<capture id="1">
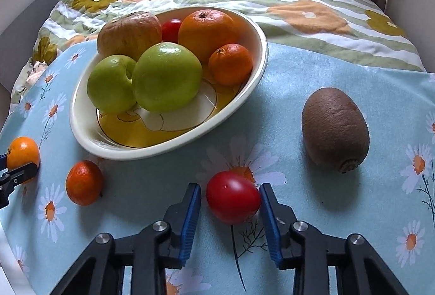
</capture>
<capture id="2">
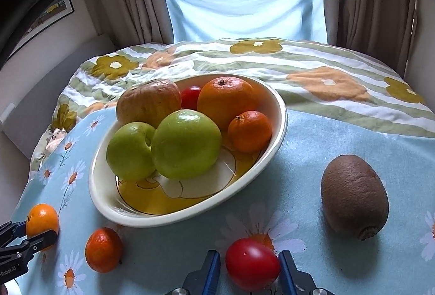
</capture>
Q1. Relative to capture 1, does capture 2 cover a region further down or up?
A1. up

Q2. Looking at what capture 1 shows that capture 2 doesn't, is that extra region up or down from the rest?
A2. down

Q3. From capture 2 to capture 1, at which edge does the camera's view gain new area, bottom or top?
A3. bottom

